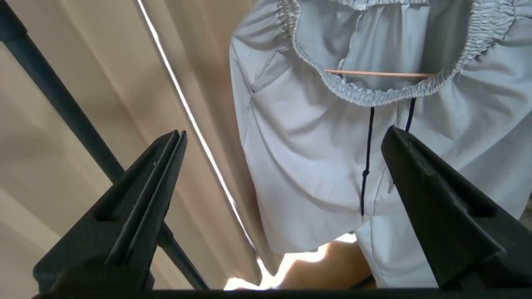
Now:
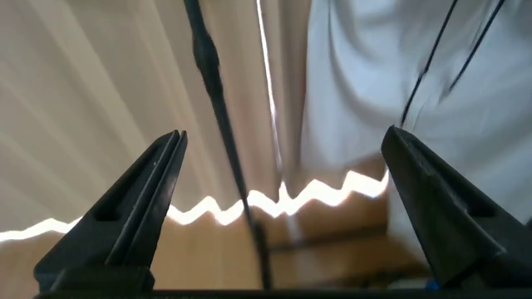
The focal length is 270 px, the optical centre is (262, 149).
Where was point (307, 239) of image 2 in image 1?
out of view
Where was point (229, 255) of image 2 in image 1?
out of view
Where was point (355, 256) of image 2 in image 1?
out of view
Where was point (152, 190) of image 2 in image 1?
on the gripper
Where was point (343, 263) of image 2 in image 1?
out of view
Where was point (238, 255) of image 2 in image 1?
out of view
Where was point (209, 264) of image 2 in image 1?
out of view
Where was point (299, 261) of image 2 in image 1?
out of view
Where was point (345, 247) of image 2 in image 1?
out of view
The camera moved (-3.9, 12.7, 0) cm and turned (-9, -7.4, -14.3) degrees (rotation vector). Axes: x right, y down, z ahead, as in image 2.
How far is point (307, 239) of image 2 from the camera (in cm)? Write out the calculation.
Same point in image 1: out of view, so can't triangulate
Depth by eye ≈ 97.6 cm
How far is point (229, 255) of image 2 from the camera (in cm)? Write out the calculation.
Same point in image 1: out of view, so can't triangulate
Depth by eye ≈ 97.0 cm
